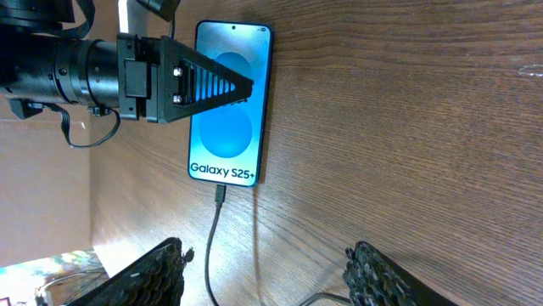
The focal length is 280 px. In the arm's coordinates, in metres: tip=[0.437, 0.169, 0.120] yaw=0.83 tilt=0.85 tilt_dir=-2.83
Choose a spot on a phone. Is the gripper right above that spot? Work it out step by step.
Phone: pixel (234, 42)
Going straight down, the gripper lands at: (403, 198)
Offset right in the picture ≈ -0.150 m
Offset up in the picture ≈ 0.133 m
Picture right, in the arm's axes = (cos(yaw), sin(yaw)) = (cos(0.83), sin(0.83)) = (0.675, 0.738)
Picture up, in the arm's axes = (-sin(yaw), cos(yaw)) = (-0.738, 0.675)
Move = offset right × picture right + offset up × picture up = -0.150 × (0.675, 0.738) + 0.133 × (-0.738, 0.675) = (-0.199, -0.021) m
Target = tip + move = (0.437, 0.169) + (-0.199, -0.021) = (0.238, 0.148) m
Length of the move = √((-0.199)² + (-0.021)²) = 0.200 m
Lined up (within 0.02 m)? 0.200 ≥ 0.02, so no
